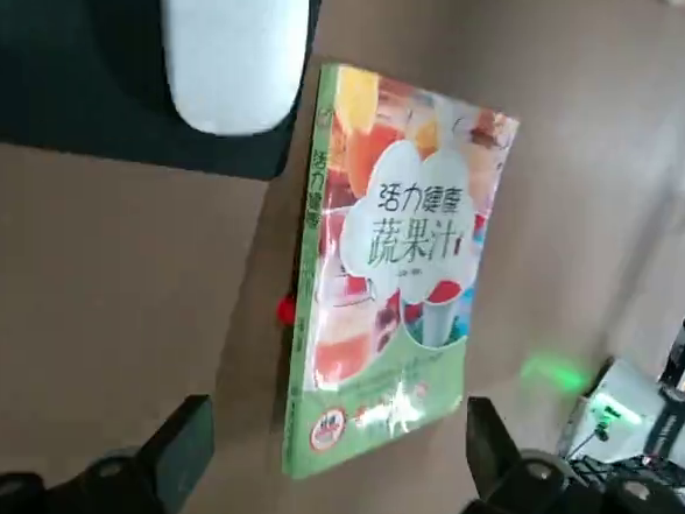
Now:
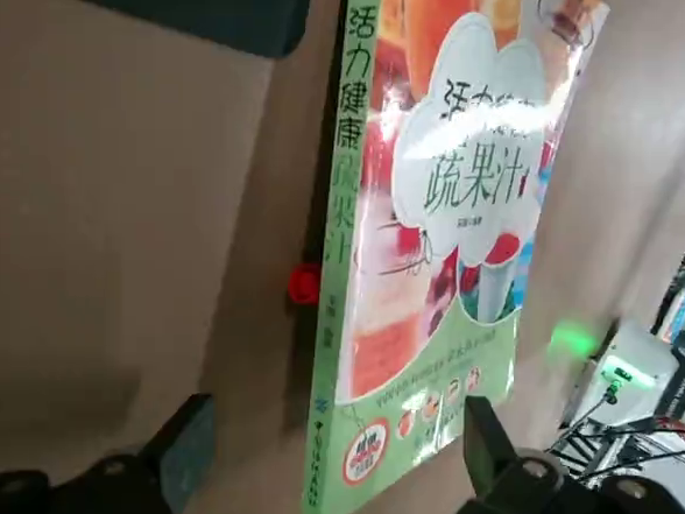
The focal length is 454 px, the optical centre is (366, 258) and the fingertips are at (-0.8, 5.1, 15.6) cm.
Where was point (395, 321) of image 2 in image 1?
[348, 338]
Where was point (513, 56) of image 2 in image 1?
[436, 162]
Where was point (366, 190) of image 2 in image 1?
[323, 254]
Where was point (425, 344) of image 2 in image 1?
[375, 357]
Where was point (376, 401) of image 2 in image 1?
[335, 393]
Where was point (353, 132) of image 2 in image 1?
[314, 220]
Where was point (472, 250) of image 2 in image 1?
[412, 292]
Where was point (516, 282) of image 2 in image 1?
[460, 317]
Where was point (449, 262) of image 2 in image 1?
[392, 300]
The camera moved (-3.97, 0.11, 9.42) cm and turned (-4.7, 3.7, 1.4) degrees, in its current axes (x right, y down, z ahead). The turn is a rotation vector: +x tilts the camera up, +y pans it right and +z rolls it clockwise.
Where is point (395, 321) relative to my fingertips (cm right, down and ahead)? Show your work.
Same point in image 1: (348, 338)
Lens distortion: small
Without the rotation = (348, 338) rotated by (4.7, -3.7, -1.4) degrees = (320, 301)
Disparity in x = 320 - 395 = -75 px
Pixels from centre = 320 - 366 = -46 px
Depth = (focal length * move right - pixels from centre * move ahead) / disparity = (454 * (-3.97) - (-46) * 9.42) / (-75) = (-1802.38 - (-433.32)) / (-75) = -1369.06 / (-75) = 18.3 cm
Right of the camera = (x - centre x) * depth / focal length = (395 - 366) * 18.3 / 454 = 1.2 cm
Down from the camera = (y - centre y) * depth / focal length = (321 - 258) * 18.3 / 454 = 2.5 cm
Offset = (right, down, depth) - fingertips = (1.2, 2.5, 18.3) - (-0.8, 5.1, 15.6) = (2.0, -2.6, 2.7) cm
Between the fingers? no
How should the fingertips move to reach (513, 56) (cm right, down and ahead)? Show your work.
Same point in image 1: (436, 162)
Lens distortion: small
Without the rotation = (436, 162) rotated by (4.7, -3.7, -1.4) degrees = (405, 122)
Disparity in x = 405 - 513 = -108 px
Pixels from centre = 405 - 366 = 39 px
Depth = (focal length * move right - pixels from centre * move ahead) / disparity = (454 * (-3.97) - 39 * 9.42) / (-108) = (-1802.38 - 367.38) / (-108) = -2169.76 / (-108) = 20.1 cm
Right of the camera = (x - centre x) * depth / focal length = (513 - 366) * 20.1 / 454 = 6.5 cm
Down from the camera = (y - centre y) * depth / focal length = (56 - 258) * 20.1 / 454 = -8.9 cm
Offset = (right, down, depth) - fingertips = (6.5, -8.9, 20.1) - (-0.8, 5.1, 15.6) = (7.3, -14.0, 4.5) cm
Between the fingers? no
